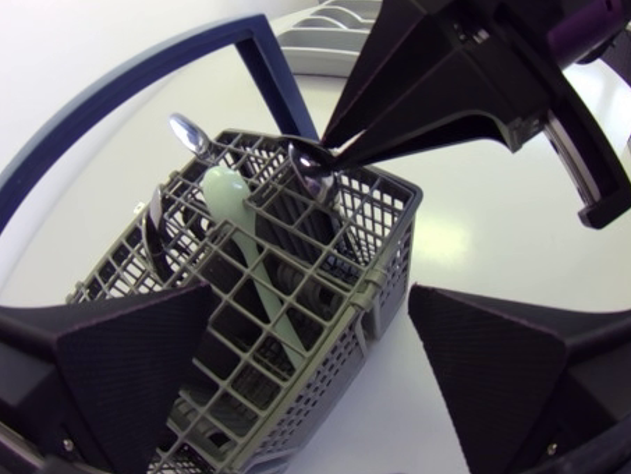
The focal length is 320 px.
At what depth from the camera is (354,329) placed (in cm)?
13.9

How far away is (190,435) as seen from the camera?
0.105m

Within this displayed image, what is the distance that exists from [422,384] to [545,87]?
7.85 inches

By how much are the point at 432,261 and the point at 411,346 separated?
2.92 inches

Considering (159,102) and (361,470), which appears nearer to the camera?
(361,470)

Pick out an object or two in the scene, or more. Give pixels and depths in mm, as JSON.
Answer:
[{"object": "basket", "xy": [351, 314], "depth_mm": 121}]

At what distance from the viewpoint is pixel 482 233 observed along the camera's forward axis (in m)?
0.253

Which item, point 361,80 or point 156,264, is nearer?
point 361,80

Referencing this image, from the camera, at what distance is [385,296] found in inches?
6.60

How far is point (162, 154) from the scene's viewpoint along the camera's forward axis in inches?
17.10

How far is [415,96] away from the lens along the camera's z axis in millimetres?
99

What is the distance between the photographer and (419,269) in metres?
0.250

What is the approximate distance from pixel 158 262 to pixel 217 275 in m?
0.037

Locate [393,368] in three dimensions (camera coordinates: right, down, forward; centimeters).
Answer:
(5.7, 9.7, 21.2)

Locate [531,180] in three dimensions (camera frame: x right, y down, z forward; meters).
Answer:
(0.224, -0.054, 0.268)

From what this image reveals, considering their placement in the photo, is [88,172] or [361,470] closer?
[361,470]

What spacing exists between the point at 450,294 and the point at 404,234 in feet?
0.211

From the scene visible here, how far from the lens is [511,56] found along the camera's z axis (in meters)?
0.074
